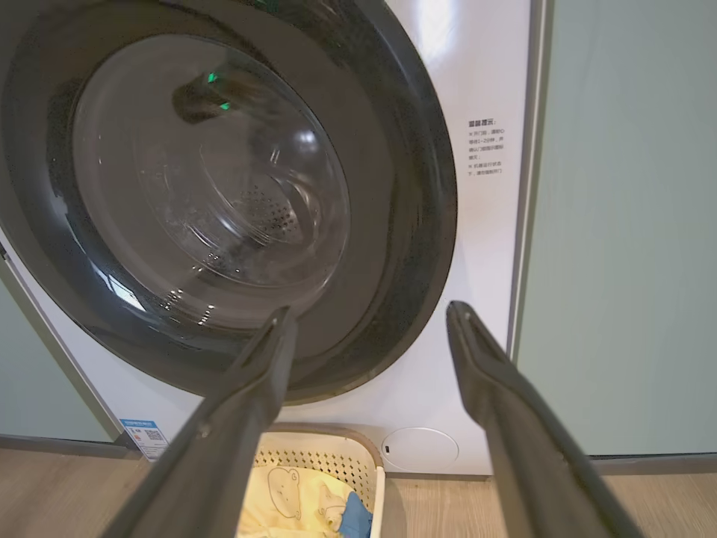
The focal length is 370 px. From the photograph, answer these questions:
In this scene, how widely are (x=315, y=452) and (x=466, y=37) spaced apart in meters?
0.519

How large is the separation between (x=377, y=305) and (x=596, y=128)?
0.770 ft

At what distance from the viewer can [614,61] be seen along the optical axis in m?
0.250

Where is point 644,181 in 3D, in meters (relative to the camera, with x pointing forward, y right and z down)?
(0.289, 0.241, -0.073)

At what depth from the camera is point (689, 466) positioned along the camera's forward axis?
0.505 m

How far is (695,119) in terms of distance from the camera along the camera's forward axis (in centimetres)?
26.1

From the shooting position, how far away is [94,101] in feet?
1.096

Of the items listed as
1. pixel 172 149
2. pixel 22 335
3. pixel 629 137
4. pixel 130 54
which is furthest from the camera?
pixel 22 335

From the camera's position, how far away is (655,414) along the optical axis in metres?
0.421

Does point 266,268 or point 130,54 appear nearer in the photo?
point 130,54

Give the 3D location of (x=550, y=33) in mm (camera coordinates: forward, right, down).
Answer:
(247, 137, -169)

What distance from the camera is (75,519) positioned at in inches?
23.34

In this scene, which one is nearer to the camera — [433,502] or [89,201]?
[89,201]

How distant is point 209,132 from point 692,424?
659 millimetres

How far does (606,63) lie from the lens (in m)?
0.251

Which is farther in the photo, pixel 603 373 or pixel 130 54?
pixel 603 373

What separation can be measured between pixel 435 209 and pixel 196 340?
0.316 metres

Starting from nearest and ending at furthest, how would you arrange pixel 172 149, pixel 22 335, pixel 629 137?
1. pixel 629 137
2. pixel 172 149
3. pixel 22 335

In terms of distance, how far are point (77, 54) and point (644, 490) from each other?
864mm

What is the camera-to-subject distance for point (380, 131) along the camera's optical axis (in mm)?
268

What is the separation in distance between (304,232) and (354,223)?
2.90 inches

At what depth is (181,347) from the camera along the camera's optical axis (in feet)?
1.394

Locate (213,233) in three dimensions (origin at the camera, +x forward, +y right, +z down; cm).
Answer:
(39.5, -15.7, -3.8)
